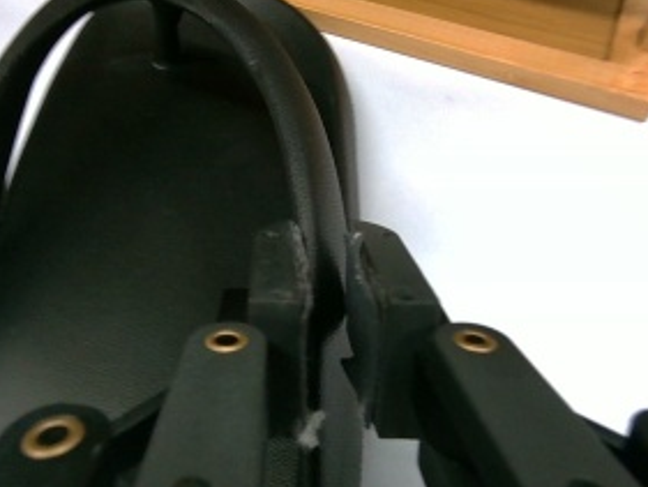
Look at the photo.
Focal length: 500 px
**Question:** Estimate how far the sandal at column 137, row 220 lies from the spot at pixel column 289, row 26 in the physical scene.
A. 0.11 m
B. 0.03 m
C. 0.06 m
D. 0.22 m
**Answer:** A. 0.11 m

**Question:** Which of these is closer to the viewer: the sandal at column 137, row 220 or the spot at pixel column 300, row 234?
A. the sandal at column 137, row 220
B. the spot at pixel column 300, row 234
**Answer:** B. the spot at pixel column 300, row 234

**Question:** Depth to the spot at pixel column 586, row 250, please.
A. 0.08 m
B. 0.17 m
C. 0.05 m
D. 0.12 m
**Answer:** B. 0.17 m

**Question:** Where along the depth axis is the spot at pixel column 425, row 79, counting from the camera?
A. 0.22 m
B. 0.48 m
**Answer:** A. 0.22 m

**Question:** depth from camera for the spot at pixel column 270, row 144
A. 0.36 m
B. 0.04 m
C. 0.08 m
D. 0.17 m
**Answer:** D. 0.17 m

